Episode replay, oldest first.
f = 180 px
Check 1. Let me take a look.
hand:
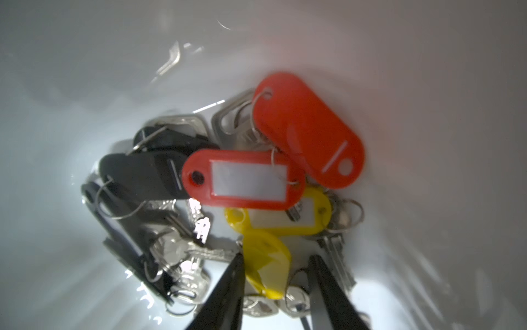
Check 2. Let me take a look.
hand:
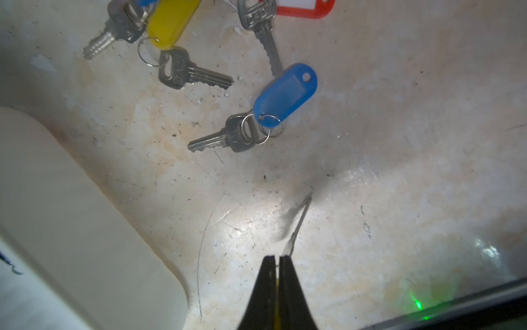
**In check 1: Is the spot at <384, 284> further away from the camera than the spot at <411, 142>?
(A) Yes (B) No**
A

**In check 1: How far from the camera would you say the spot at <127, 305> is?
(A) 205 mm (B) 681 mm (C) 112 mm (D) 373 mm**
C

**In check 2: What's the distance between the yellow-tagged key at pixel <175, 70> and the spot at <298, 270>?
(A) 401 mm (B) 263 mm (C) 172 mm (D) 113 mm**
C

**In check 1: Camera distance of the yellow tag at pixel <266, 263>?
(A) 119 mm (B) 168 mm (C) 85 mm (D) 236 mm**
C

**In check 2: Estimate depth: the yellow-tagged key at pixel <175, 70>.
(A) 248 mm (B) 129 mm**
B

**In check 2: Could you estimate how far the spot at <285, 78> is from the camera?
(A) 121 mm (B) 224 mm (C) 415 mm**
A

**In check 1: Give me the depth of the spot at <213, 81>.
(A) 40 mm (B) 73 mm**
B

